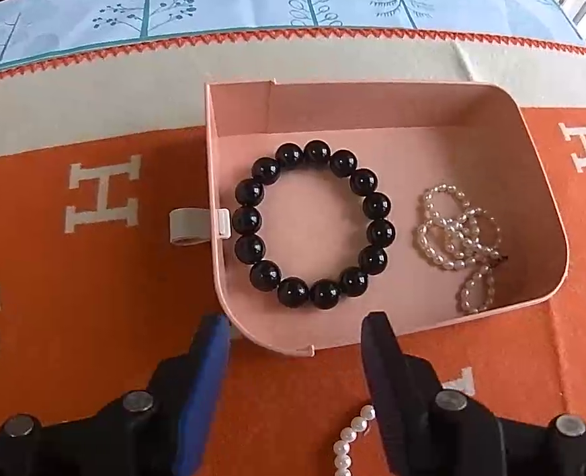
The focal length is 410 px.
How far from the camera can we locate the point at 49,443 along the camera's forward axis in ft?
0.219

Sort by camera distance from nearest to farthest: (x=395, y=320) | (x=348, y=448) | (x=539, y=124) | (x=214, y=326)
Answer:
(x=214, y=326) < (x=348, y=448) < (x=395, y=320) < (x=539, y=124)

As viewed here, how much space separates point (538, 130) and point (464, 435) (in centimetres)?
27.6

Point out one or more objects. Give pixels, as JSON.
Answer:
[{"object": "matt pink plastic tray", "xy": [541, 163]}]

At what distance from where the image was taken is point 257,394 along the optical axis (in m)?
0.193

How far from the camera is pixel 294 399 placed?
19.3 centimetres

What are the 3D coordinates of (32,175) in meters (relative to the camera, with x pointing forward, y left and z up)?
(0.219, 0.163, 0.036)

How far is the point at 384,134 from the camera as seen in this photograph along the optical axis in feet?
0.801

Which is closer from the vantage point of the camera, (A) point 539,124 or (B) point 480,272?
(B) point 480,272

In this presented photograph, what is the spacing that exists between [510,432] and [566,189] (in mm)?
246

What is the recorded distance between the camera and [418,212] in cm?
22.9

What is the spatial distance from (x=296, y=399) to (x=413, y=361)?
0.116 meters

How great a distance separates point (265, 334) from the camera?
0.201 m

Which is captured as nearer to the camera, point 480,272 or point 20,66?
point 480,272

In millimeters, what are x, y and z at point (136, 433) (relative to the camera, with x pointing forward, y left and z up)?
(71, 31, -39)

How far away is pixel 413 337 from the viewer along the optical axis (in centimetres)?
20.8

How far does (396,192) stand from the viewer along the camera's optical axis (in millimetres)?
232

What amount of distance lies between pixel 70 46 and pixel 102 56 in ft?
0.122
